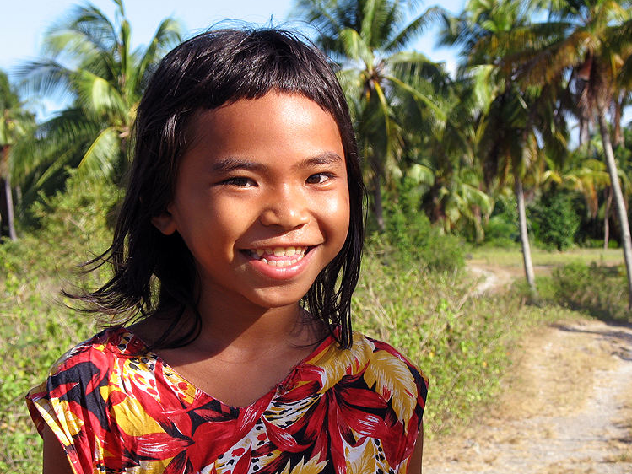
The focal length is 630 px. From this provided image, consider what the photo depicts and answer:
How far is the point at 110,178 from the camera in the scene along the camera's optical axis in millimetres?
12677

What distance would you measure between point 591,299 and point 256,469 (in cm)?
1419

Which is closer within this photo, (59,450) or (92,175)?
(59,450)

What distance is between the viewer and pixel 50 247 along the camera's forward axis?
35.3 ft

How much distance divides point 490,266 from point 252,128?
2265 centimetres

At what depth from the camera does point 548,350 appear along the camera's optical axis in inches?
380

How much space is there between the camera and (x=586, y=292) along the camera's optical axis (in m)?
14.0

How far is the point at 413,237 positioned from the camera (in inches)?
545

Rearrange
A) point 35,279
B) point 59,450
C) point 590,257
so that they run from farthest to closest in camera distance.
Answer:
1. point 590,257
2. point 35,279
3. point 59,450

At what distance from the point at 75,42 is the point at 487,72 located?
9.20 metres

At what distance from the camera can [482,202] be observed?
76.2 ft

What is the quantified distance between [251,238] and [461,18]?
56.6ft

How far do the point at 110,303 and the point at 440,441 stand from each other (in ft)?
15.3

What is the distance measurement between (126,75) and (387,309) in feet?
32.4

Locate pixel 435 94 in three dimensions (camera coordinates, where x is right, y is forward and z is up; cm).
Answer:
(289, 1531, 343)

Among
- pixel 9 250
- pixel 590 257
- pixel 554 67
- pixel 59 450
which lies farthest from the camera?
pixel 590 257

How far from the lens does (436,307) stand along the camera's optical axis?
5789 mm

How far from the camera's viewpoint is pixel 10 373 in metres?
3.65

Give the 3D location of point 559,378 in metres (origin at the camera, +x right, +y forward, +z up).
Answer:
(3.10, 8.09, -1.81)

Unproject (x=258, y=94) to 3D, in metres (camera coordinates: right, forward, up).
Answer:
(-0.09, 1.04, 0.23)

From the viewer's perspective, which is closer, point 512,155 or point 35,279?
point 35,279

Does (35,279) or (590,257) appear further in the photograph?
(590,257)

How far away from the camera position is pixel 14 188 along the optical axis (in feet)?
94.4
